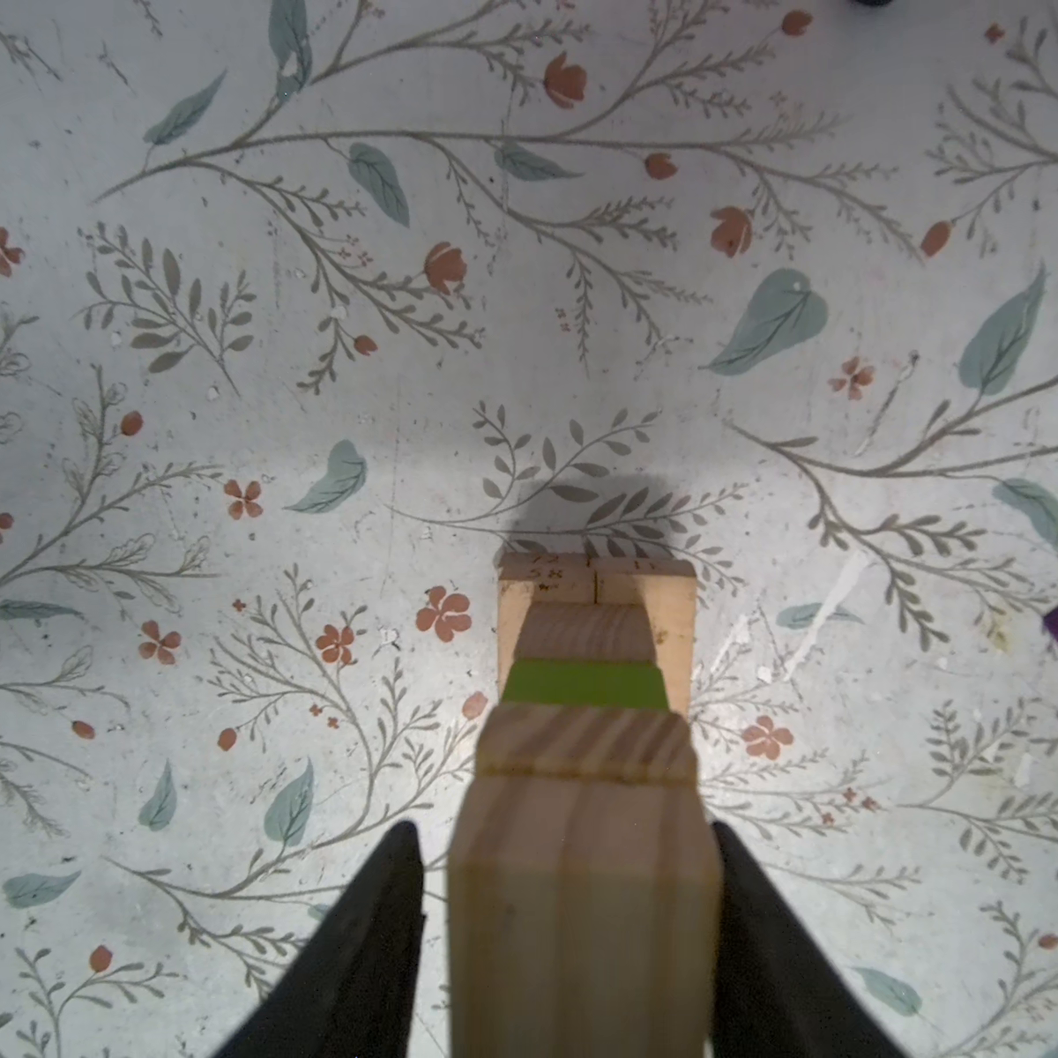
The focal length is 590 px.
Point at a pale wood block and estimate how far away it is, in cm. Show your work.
Location: (584, 872)
Endpoints: (449, 916), (718, 916)
Size in the image = 718 - 449 = 269 px
Physical size ~ 2.9 cm
Depth = focal length * physical size / size in the image = 590 * 2.9 / 269 = 6.4 cm
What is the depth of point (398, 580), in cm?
18.0
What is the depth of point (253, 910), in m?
0.205
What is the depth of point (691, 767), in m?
0.074
